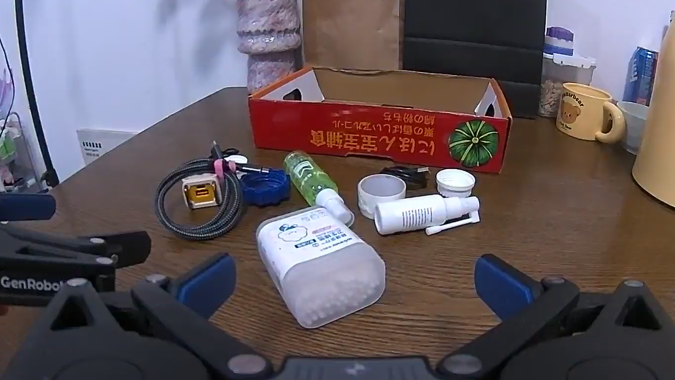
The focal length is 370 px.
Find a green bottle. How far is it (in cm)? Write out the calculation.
Position in the image: (316, 186)
Opposite edges: (306, 200), (331, 179)
Size in the image = √((331 − 306)² + (200 − 179)²) = 33 px
Actual size ≈ 3.2 cm
Depth = focal length × actual size ÷ size in the image = 370 × 3.2 ÷ 33 = 35.9 cm
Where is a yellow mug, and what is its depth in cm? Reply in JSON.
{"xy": [584, 108], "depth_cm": 52.0}
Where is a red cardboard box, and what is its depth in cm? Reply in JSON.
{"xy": [403, 117], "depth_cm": 42.4}
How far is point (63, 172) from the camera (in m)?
1.25
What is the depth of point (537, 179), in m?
0.42
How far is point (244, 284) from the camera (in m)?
0.26
